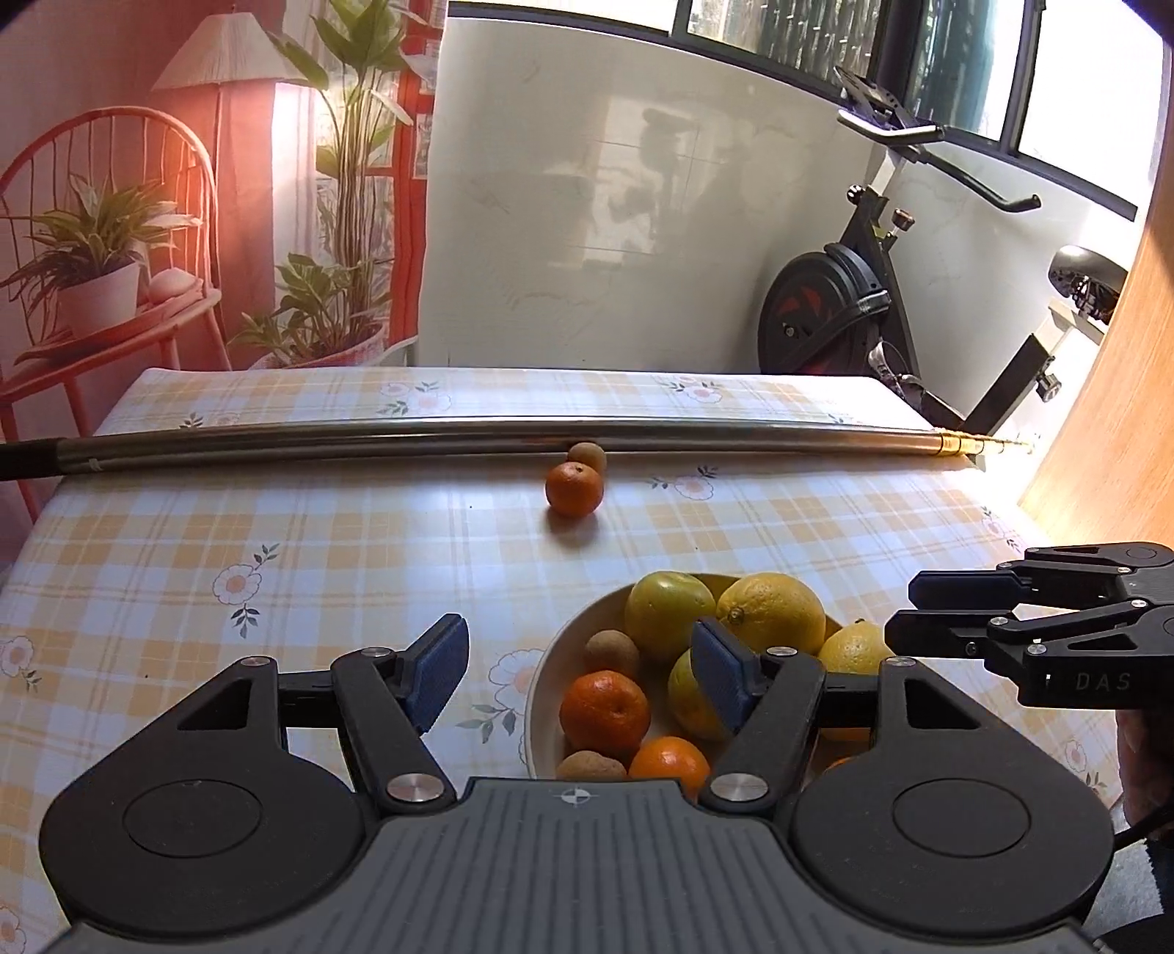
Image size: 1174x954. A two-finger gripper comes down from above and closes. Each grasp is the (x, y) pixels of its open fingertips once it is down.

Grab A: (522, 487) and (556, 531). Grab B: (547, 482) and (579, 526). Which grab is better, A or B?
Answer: B

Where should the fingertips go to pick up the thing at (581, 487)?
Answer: [[528, 500], [615, 501]]

